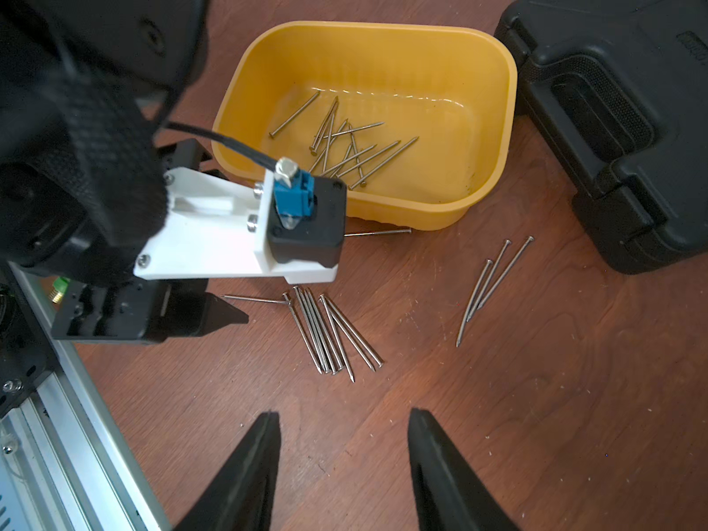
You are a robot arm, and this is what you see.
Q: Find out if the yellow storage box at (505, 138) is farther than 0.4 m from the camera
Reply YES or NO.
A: NO
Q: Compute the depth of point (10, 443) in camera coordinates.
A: It's roughly 0.264 m from the lens.
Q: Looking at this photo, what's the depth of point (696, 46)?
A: It's 0.216 m away.
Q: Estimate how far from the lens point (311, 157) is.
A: The camera is 0.306 m from point (311, 157).
